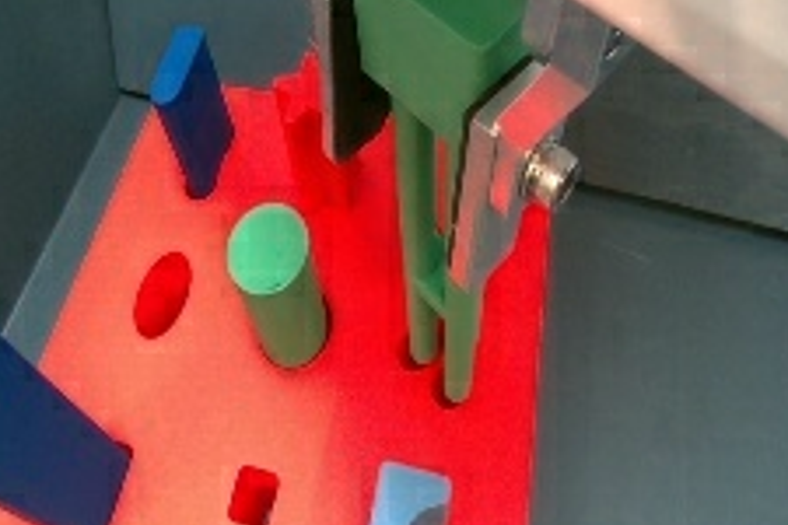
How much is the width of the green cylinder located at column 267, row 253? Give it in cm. approximately 3.0 centimetres
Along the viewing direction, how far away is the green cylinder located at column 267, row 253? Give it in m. approximately 0.214 metres
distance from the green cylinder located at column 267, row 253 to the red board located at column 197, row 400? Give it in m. approximately 0.070 metres
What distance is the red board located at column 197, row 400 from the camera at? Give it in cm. approximately 24.7 centimetres
